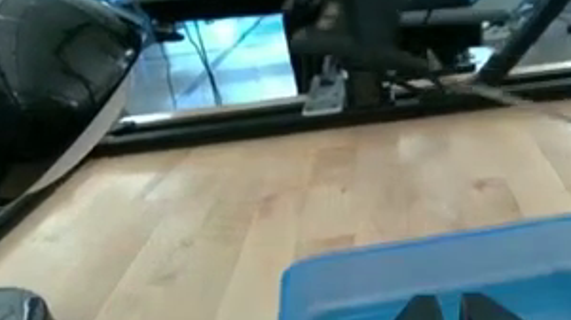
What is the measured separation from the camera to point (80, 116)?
12.83 inches

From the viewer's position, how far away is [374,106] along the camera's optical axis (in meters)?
0.78

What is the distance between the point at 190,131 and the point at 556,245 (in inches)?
21.04

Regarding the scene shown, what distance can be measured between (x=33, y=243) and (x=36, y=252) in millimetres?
25

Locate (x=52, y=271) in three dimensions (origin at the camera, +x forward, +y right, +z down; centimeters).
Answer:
(56.1, -19.8, 9.8)

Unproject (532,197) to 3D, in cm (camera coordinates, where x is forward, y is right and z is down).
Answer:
(50.5, 21.2, 3.2)

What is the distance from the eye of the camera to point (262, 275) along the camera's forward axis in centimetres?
48.1

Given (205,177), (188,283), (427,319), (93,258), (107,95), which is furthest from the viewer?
(205,177)

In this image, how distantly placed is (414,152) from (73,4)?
400mm

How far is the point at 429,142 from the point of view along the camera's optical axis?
671mm

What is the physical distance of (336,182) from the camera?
24.38 inches

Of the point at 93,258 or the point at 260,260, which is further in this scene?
the point at 93,258

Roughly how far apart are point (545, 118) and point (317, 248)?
0.34 m

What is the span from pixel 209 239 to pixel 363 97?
32.3cm

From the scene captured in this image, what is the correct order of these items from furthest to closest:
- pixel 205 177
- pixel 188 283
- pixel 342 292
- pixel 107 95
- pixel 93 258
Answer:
pixel 205 177 > pixel 93 258 > pixel 188 283 > pixel 342 292 > pixel 107 95

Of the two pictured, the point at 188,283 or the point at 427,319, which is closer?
the point at 427,319

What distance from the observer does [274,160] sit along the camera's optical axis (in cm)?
71.1

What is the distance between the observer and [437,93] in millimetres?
760

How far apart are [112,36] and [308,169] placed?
35.0 centimetres

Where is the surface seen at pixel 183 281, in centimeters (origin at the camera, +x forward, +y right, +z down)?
(49.8, -7.9, 9.6)

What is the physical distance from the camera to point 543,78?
76.3 centimetres

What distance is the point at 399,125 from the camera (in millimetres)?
744

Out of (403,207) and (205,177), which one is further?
(205,177)
